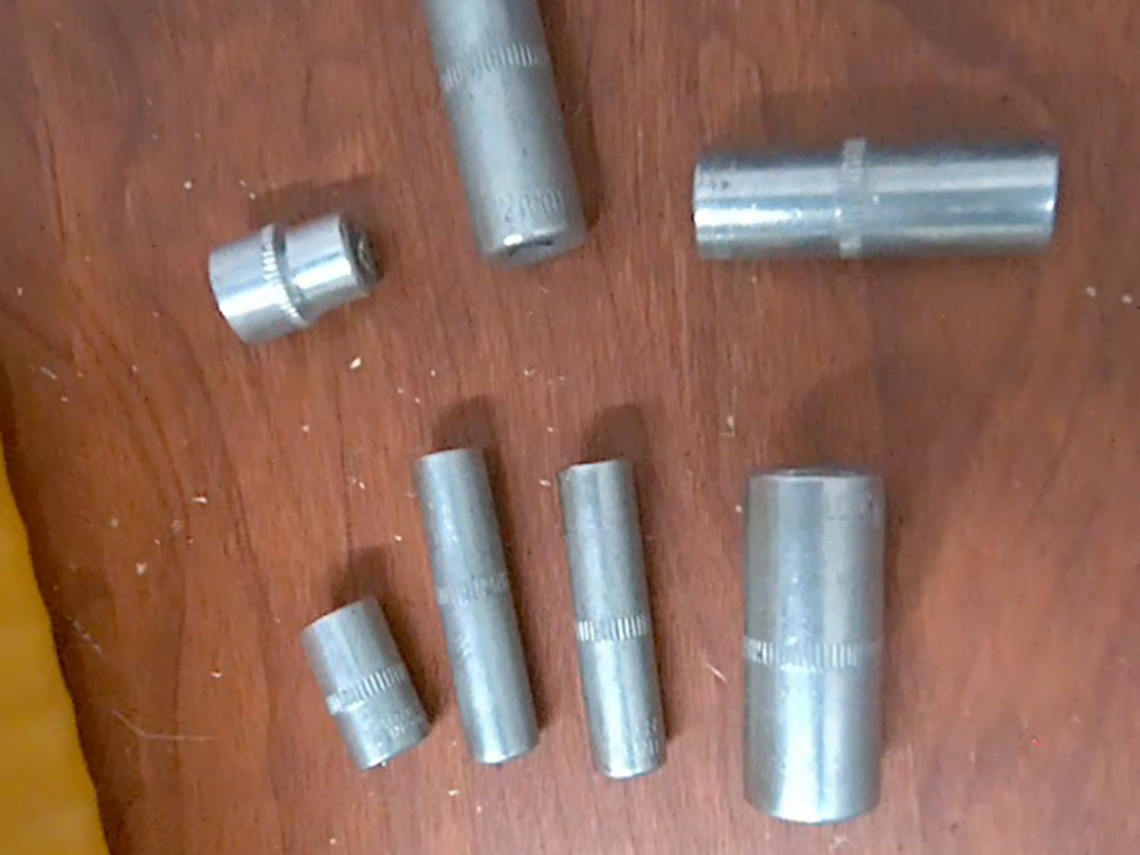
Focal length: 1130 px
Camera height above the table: 17.0 cm
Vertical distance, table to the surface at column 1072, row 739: 0.0 cm
